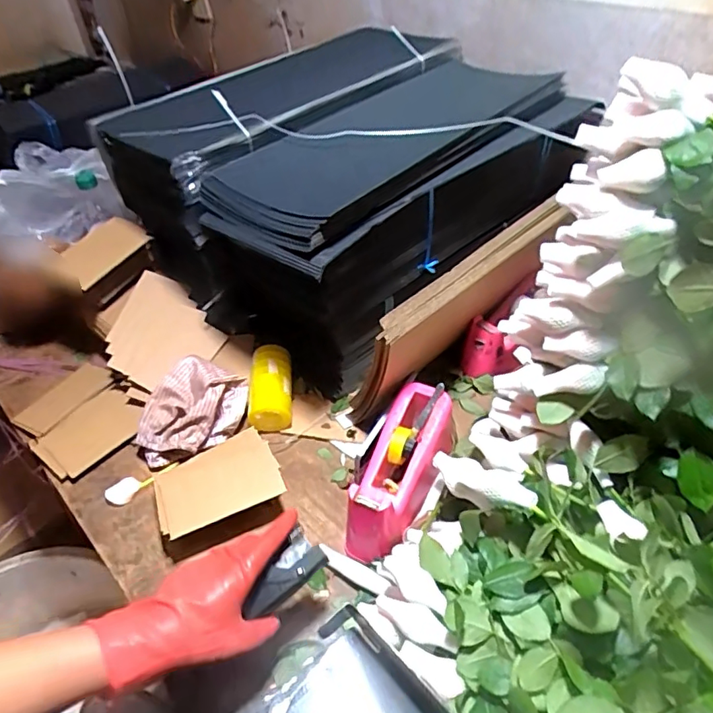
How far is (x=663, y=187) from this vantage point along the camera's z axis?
18.60 inches

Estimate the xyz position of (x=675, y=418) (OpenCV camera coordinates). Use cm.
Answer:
(30.9, 6.0, 50.8)

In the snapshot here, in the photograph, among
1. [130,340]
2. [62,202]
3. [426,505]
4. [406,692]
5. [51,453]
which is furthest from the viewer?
[62,202]

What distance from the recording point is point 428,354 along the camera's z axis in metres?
0.75

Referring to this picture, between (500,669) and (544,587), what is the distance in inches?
3.10

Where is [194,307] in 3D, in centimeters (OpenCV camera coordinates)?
(-27.0, -8.2, 87.2)

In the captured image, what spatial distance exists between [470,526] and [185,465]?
1.222 ft

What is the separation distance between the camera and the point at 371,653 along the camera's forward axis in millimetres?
415

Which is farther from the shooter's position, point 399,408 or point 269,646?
point 399,408

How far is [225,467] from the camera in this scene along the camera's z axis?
0.66 meters

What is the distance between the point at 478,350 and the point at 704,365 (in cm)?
31.2

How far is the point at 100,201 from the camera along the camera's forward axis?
1.02 metres

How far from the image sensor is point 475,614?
1.540ft

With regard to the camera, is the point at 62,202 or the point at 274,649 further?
the point at 62,202

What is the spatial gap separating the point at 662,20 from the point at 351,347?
626mm

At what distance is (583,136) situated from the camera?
1.656 feet

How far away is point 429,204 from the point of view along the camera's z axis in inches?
27.12

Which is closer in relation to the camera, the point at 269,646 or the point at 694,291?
the point at 694,291

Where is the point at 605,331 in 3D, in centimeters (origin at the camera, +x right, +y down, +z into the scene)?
(26.1, -2.6, 54.9)

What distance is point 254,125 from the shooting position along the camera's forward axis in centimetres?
73.1

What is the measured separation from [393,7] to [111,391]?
2.811 feet

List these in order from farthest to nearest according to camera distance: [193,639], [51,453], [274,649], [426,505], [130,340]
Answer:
1. [130,340]
2. [51,453]
3. [426,505]
4. [274,649]
5. [193,639]

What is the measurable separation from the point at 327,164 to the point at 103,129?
0.39 meters
